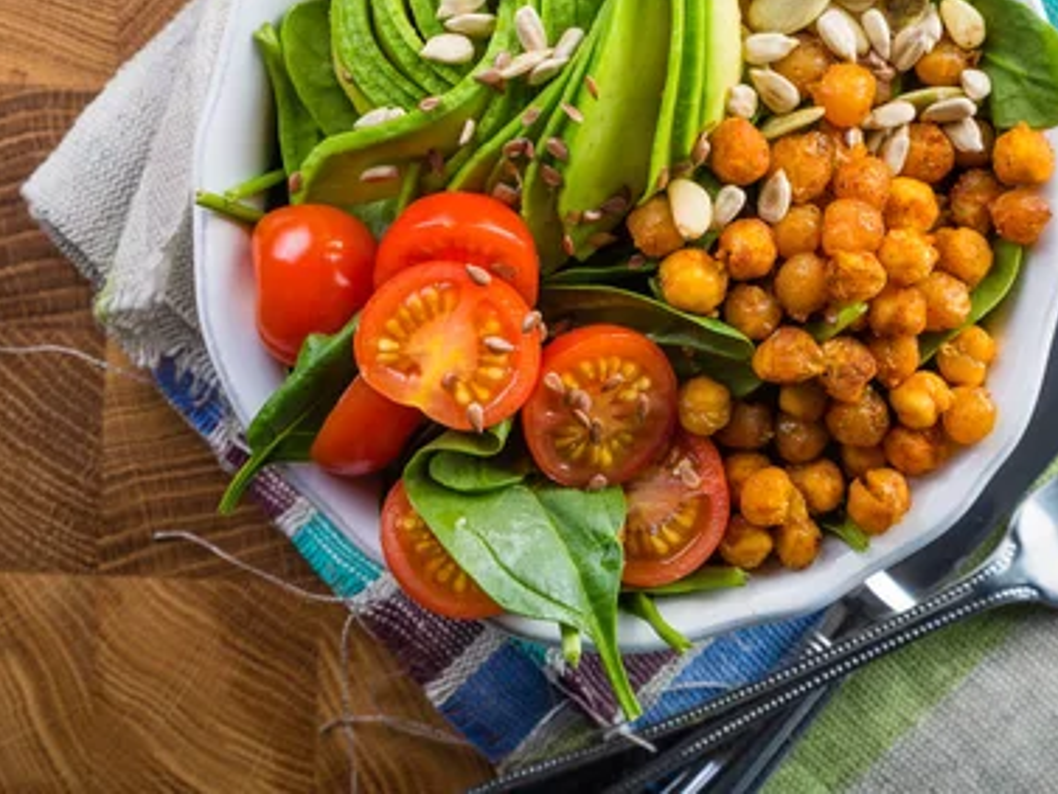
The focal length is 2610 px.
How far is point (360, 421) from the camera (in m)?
0.47
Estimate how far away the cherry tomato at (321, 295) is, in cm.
46.6
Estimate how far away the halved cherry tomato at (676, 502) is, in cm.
47.2
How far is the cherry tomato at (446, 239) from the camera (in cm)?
45.3
